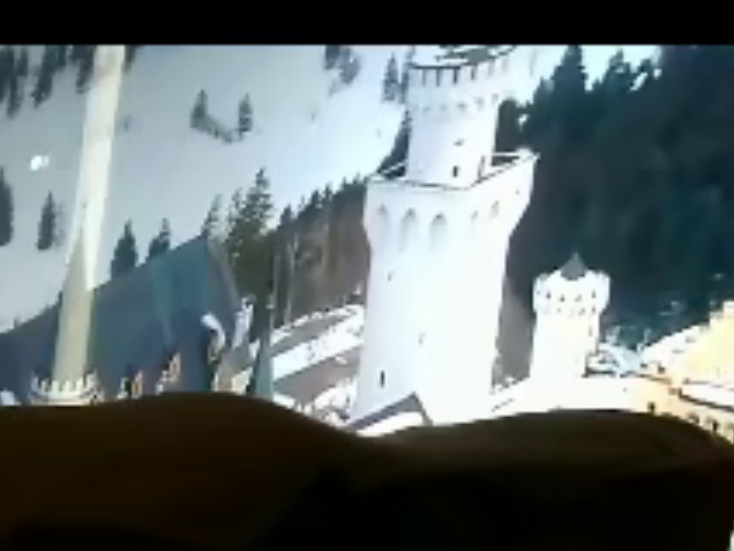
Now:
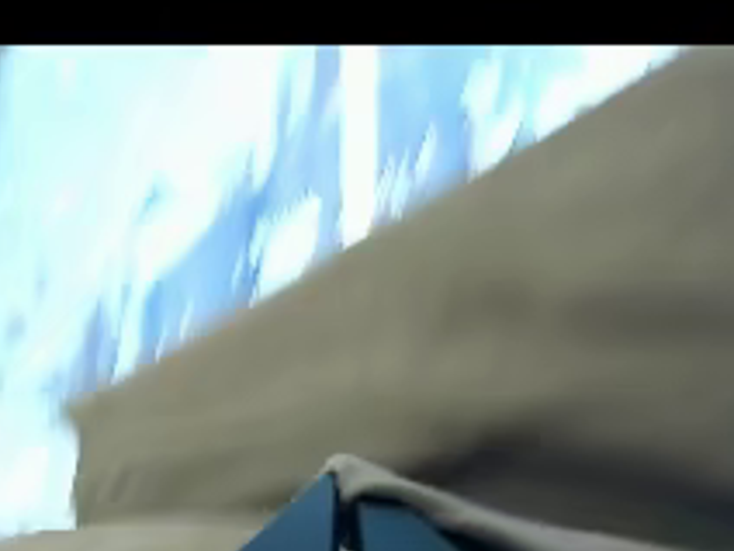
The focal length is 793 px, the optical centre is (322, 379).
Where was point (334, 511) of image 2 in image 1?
on the gripper
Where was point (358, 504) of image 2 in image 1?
on the gripper
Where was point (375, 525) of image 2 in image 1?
on the gripper
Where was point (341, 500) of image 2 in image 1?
on the gripper
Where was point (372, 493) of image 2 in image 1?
on the gripper
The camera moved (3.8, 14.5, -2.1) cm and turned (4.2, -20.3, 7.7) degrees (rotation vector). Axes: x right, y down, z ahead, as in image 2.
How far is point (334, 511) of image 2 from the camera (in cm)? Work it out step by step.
Same point in image 1: it moves with the camera, so can't triangulate
Depth ≈ 14.2 cm
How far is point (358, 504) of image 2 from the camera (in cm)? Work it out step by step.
Same point in image 1: it moves with the camera, so can't triangulate
Depth ≈ 14.6 cm
